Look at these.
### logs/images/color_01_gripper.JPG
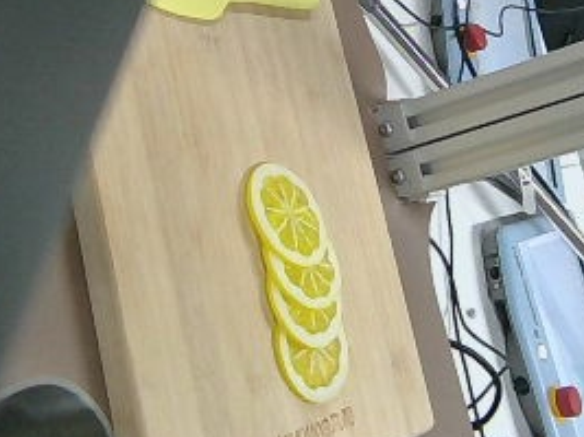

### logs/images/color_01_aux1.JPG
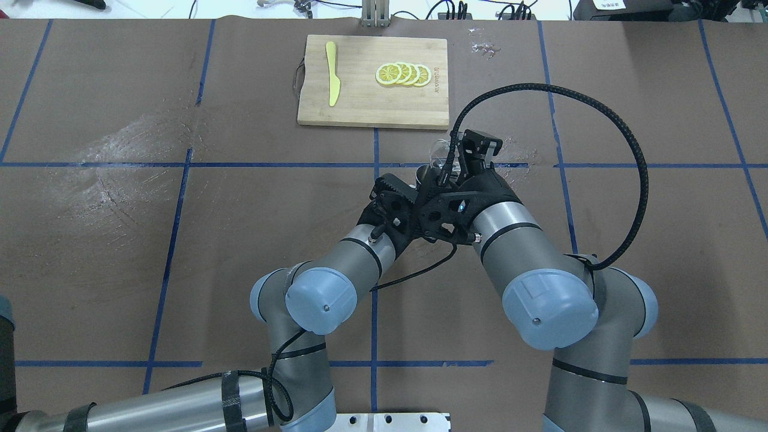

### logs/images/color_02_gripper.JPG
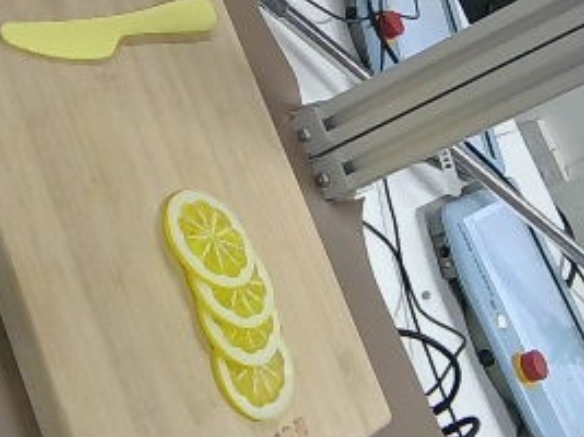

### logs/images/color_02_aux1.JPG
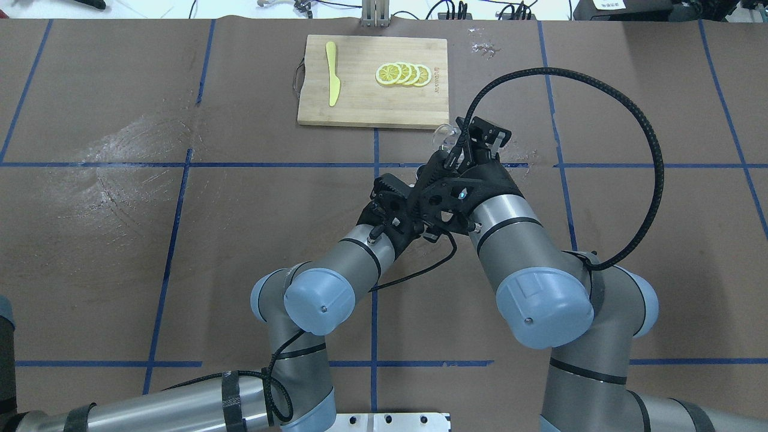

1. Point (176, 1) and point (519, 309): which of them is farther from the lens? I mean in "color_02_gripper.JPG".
Probably point (519, 309).
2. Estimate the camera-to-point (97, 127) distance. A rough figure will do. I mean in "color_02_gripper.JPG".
512mm or so.
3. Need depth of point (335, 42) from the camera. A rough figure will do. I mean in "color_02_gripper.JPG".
Roughly 941mm from the viewpoint.
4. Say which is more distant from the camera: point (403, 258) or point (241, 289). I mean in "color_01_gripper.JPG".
It's point (403, 258).
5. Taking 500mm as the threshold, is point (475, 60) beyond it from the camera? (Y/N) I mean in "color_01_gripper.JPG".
Y
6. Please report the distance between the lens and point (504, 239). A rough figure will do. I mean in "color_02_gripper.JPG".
Depth: 1087mm.
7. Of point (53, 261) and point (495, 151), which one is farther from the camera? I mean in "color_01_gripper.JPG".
Looks like point (495, 151).
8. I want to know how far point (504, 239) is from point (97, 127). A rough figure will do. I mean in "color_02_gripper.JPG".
The distance is about 664mm.
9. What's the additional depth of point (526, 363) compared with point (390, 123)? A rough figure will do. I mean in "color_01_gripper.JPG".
The gap is 307mm.
